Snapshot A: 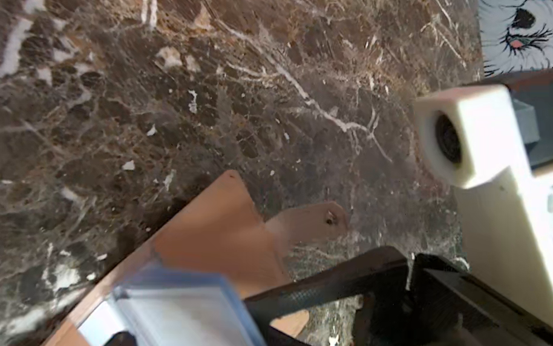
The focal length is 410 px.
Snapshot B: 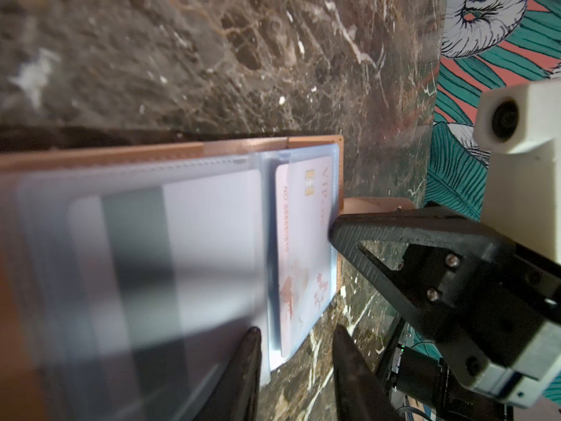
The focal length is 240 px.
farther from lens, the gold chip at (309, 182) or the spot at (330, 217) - The spot at (330, 217)
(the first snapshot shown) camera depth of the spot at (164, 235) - 21.0 cm
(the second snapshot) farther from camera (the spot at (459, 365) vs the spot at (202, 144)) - The spot at (459, 365)
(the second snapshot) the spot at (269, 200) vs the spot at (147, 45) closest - The spot at (147, 45)
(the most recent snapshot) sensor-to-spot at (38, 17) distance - 4.8 cm
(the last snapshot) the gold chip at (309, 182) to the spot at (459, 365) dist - 11.4 cm
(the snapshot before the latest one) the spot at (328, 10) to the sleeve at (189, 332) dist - 26.3 cm
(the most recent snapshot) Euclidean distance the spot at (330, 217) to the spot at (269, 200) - 5.7 cm
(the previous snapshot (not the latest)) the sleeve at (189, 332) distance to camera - 17.3 cm
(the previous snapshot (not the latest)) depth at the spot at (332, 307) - 31.2 cm
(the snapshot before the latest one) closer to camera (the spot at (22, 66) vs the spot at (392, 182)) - The spot at (22, 66)
